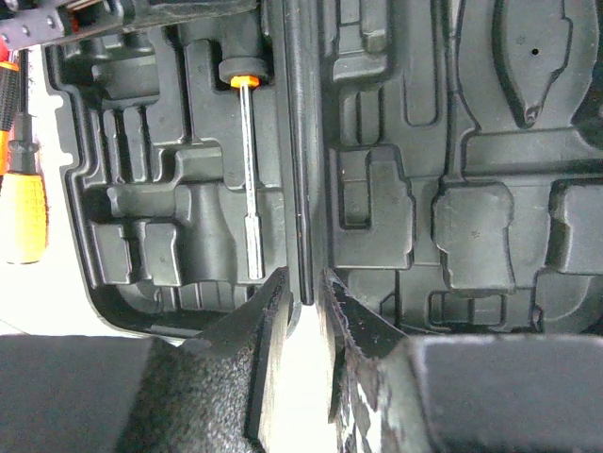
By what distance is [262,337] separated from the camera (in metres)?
0.082

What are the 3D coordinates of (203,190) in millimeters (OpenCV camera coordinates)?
(-59, -23, 213)

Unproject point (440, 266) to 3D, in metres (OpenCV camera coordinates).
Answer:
(0.067, 0.018, 0.181)

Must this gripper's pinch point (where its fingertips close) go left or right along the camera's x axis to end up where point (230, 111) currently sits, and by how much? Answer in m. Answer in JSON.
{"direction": "left", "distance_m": 0.038}

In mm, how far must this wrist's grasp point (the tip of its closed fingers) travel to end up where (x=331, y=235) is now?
45

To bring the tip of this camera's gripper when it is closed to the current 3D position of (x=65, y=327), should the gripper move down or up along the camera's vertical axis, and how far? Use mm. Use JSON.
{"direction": "down", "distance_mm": 57}

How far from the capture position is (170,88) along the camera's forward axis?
8.00 inches

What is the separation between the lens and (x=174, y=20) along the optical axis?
0.440 ft

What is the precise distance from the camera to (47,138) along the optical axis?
10.26 inches

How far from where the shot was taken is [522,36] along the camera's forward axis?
0.153 meters

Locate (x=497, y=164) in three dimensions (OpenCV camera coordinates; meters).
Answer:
(0.092, -0.032, 0.175)

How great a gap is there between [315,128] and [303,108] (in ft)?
0.037

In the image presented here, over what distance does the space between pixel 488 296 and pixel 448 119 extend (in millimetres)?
88

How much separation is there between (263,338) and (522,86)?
153mm

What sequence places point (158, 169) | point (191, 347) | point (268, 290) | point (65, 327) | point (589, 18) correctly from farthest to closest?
point (65, 327) → point (158, 169) → point (589, 18) → point (268, 290) → point (191, 347)

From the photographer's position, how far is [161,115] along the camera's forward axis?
0.206 metres

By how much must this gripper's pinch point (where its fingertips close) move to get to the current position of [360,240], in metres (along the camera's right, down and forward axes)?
(0.029, -0.014, 0.038)

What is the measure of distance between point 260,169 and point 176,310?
0.377 feet

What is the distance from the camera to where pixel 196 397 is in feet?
0.124

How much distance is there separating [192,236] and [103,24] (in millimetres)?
126

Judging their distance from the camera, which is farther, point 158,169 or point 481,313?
point 158,169

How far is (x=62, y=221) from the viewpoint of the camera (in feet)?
0.887

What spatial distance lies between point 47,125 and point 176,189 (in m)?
0.123

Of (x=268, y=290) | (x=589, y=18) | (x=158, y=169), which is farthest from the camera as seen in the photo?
(x=158, y=169)

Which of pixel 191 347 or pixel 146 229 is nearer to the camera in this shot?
pixel 191 347

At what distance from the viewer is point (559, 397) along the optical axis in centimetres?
3.0
